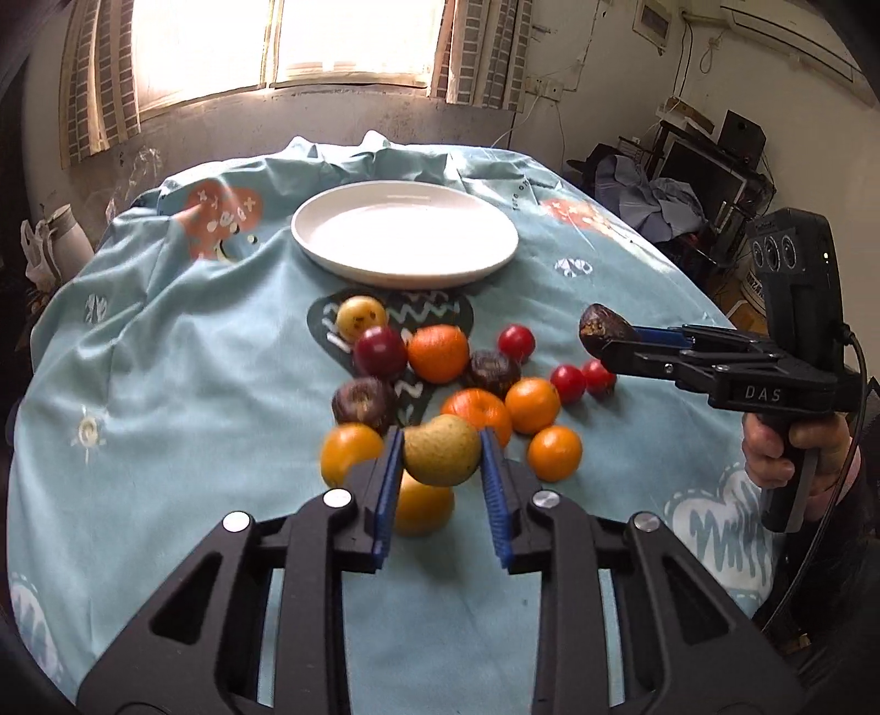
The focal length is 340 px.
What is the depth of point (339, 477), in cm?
16.3
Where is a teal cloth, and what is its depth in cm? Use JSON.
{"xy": [175, 403], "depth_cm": 19.2}
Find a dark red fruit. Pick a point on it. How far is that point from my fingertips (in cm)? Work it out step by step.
Where the fingertips would meet: pixel (439, 437), depth ≈ 13.1 cm
Dark red fruit: pixel (515, 341), depth ≈ 26.5 cm
Ahead = object depth − fingertip depth = 26.5 − 13.1 = 13.4 cm
Right of the fingertips ≈ 6.0 cm
Down from the fingertips ≈ -4.1 cm
Straight-line distance = √(ahead² + right² + down²) = √(13.4² + 6.0² + (-4.1)²) = 15.2 cm
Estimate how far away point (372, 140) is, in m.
0.62
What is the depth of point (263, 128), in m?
0.83
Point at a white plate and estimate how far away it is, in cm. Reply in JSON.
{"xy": [383, 234], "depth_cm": 37.9}
